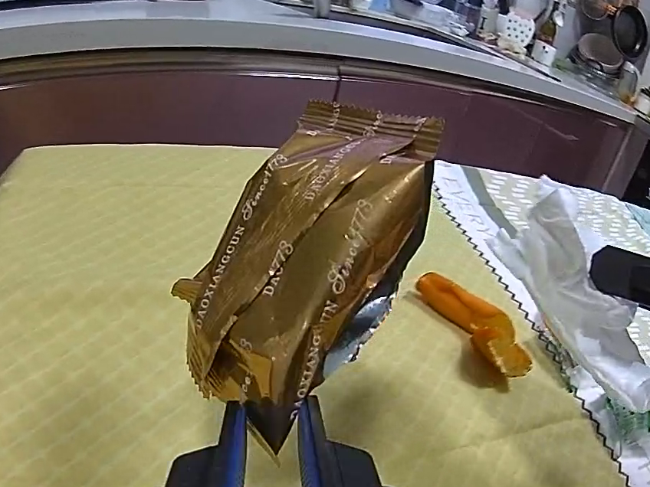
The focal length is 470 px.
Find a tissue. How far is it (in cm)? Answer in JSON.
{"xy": [568, 276], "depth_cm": 16.3}
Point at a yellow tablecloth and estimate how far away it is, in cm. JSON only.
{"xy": [78, 287], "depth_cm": 24.3}
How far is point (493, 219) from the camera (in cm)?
40.6
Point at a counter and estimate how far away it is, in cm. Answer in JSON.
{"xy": [187, 21], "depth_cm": 52.8}
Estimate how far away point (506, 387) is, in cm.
24.2
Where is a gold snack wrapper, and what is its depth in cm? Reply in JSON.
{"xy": [313, 268], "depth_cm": 11.8}
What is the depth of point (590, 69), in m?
1.649
